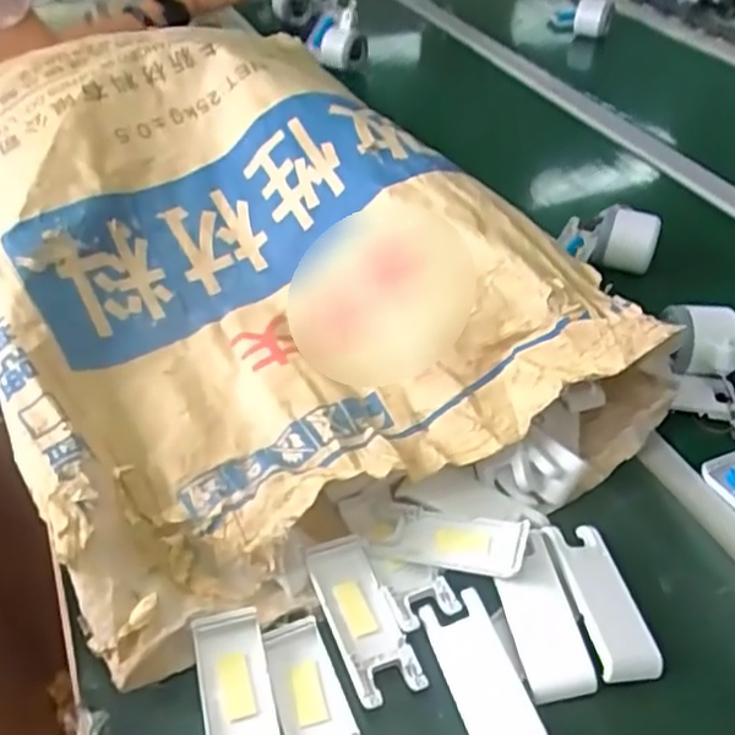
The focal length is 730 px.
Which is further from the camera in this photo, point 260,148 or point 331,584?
point 260,148

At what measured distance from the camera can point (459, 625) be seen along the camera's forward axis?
44.4cm

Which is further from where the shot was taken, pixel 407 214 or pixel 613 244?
pixel 613 244

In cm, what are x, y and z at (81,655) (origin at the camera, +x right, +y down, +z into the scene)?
(-17.0, 17.1, 43.3)

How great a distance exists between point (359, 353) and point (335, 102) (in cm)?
23.8

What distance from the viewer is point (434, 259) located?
1.844 ft

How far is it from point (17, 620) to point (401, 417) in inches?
32.29

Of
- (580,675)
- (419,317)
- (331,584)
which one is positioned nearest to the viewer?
(580,675)

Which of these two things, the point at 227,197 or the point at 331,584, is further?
the point at 227,197

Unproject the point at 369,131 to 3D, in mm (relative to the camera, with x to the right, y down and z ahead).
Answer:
(2, -199, 616)

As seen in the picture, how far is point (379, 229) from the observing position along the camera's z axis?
53.8 centimetres

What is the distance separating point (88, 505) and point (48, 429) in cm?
7.0

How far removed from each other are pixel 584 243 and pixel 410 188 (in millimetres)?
303

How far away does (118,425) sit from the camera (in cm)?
53.7

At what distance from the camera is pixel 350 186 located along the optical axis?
596 millimetres

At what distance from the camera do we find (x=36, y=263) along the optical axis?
0.58m

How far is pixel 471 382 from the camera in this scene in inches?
20.73

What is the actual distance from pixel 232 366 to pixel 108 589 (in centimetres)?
19.8

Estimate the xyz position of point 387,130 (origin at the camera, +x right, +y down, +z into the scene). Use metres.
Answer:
(0.018, -0.207, 0.638)

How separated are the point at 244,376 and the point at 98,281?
16.0 cm

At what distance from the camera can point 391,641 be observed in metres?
0.44

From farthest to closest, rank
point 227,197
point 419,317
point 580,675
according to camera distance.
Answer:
point 227,197
point 419,317
point 580,675

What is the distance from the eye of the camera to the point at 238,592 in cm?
46.2
